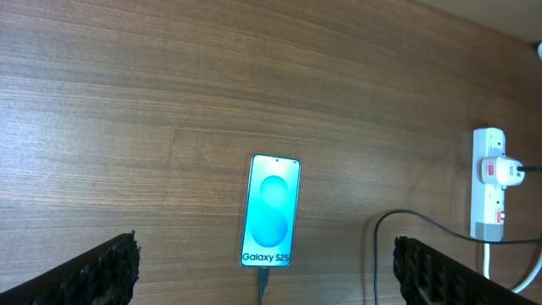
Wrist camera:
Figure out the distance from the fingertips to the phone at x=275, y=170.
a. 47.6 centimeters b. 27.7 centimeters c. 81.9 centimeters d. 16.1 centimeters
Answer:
b. 27.7 centimeters
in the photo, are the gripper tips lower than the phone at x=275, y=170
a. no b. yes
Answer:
b. yes
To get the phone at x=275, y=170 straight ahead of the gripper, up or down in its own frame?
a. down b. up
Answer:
a. down
